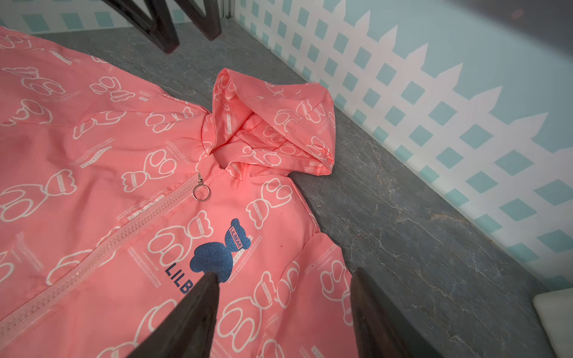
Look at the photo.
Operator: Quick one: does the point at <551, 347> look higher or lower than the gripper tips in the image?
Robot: Lower.
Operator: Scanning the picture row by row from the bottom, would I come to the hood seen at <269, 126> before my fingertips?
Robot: No.
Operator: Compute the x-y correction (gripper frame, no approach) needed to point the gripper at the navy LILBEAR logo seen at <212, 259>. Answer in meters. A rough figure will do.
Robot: Left: 0.08 m, then down: 0.09 m.
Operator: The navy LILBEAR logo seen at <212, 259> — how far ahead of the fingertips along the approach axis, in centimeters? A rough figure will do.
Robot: 10 cm.
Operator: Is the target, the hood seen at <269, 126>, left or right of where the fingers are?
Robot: Left.
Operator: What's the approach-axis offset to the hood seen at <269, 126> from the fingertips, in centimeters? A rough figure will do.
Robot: 28 cm.
